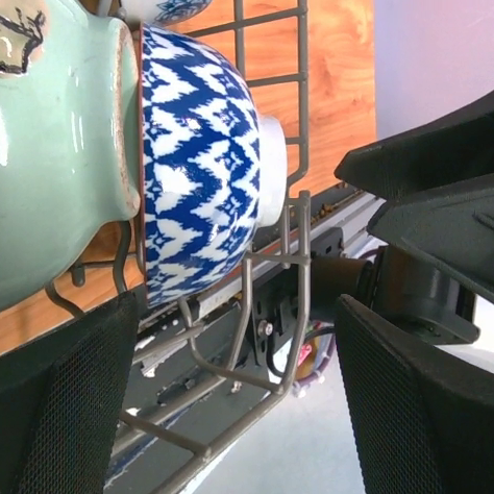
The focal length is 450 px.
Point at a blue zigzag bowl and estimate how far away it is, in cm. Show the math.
Pixel: (203, 215)
Opposite edges: (212, 49), (214, 283)
Size in pixels = √((214 - 212)² + (283 - 49)²) = 234 px
Actual size ≈ 8.6 cm
Depth = focal length · actual size / size in pixels = 450 · 8.6 / 234 = 16.5 cm
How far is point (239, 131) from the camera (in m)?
0.154
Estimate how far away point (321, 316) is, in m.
0.409
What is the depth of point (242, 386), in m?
0.355
